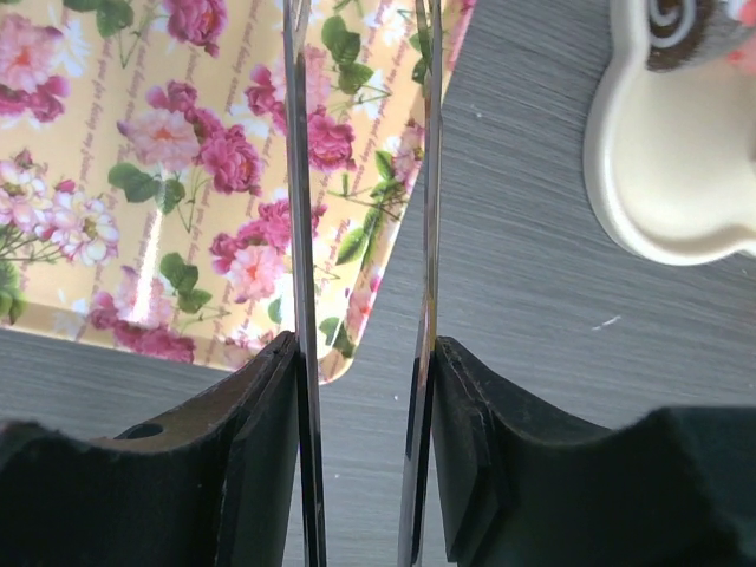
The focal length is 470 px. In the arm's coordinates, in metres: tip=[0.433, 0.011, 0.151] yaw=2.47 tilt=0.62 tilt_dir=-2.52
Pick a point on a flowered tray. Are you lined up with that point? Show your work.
Flowered tray: pixel (145, 242)
Spot straight below the gripper: (328, 256)
Gap right in the image ≈ -0.098 m
Gap up in the image ≈ 0.012 m
Image right, in the arm's axes = (cos(yaw), sin(yaw)) = (cos(2.47), sin(2.47)) = (-0.783, 0.622)
Image up, in the arm's axes = (-sin(yaw), cos(yaw)) = (-0.622, -0.783)
Move = gap right × image right + gap up × image up = -0.098 × (-0.783, 0.622) + 0.012 × (-0.622, -0.783) = (0.069, -0.070) m
Goal = tip + move = (0.433, 0.011) + (0.069, -0.070) = (0.502, -0.059) m
Distance to move = √(0.069² + (-0.070)²) = 0.098 m
Lined up (within 0.02 m)? 0.098 ≥ 0.02, so no
